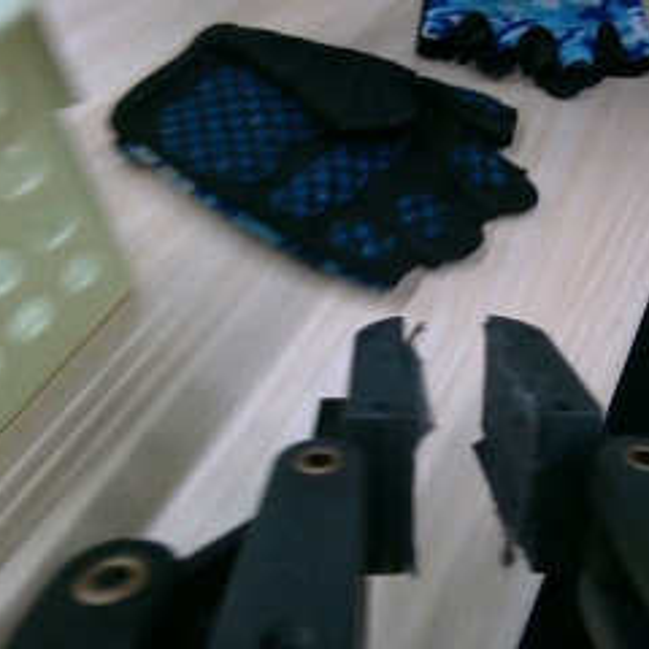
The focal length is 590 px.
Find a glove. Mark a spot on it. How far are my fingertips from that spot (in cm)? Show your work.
Where the fingertips would meet: at (450, 363), depth ~ 11.4 cm
Glove: at (325, 144), depth ~ 18.0 cm
Ahead = object depth - fingertip depth = 18.0 - 11.4 = 6.6 cm
Right of the fingertips ~ -3.2 cm
Down from the fingertips ~ -6.3 cm
Distance = sqrt(ahead**2 + right**2 + down**2) = sqrt(6.6**2 + (-3.2)**2 + (-6.3)**2) = 9.7 cm
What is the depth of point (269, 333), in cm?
15.5
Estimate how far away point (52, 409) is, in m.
0.14
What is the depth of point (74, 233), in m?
0.13
